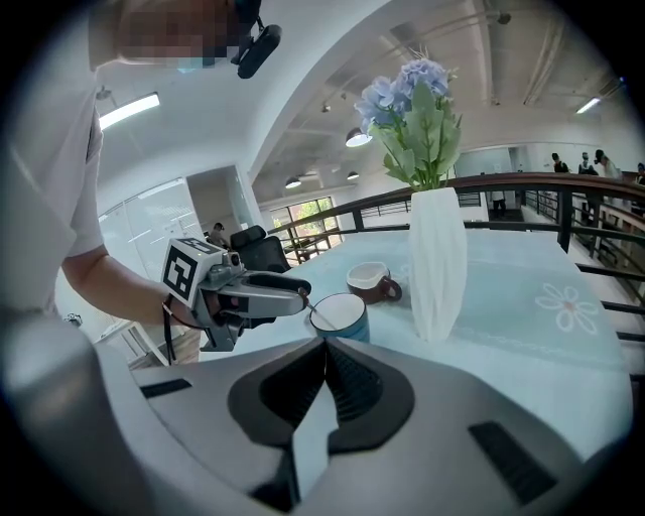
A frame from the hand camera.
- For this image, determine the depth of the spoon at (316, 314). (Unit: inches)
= 8.0
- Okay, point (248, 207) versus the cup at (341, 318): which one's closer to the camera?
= cup at (341, 318)
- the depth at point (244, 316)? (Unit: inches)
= 6.7
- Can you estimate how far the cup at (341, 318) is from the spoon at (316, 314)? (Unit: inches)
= 1.5
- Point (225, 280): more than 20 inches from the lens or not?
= No.
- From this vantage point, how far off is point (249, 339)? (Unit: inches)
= 13.3
